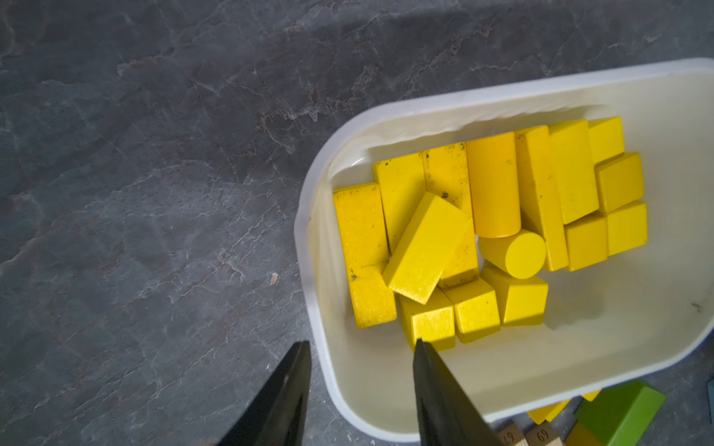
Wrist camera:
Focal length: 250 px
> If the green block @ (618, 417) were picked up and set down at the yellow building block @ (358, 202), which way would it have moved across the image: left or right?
Left
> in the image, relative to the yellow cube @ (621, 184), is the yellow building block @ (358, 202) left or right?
Left
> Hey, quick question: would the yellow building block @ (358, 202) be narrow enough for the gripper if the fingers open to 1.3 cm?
Nope
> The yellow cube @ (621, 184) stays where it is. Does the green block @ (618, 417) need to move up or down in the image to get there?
Up
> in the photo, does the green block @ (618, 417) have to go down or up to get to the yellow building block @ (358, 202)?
Up
